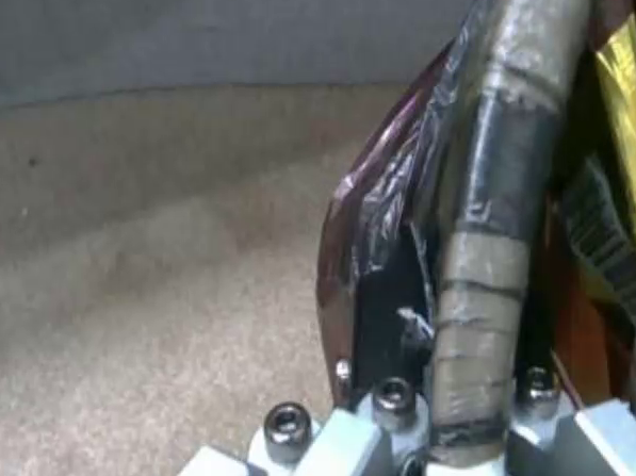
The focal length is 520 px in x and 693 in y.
Question: camera distance: the spot at (x=25, y=326) less than the spot at (x=90, y=124)? Format: JSON
Answer: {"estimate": true}

Question: Tell me how far it is between the spot at (x=94, y=260) and the spot at (x=90, y=124). Measure in cm. Format: JSON
Answer: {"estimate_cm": 11.4}

Question: Report the point-to-point distance between the spot at (x=101, y=227) and the spot at (x=127, y=181). Measure in cm. Format: JSON
Answer: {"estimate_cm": 3.8}

Question: Tell me the distance between the camera and the spot at (x=271, y=23). Measure in cm. Format: JSON
Answer: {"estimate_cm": 44.1}

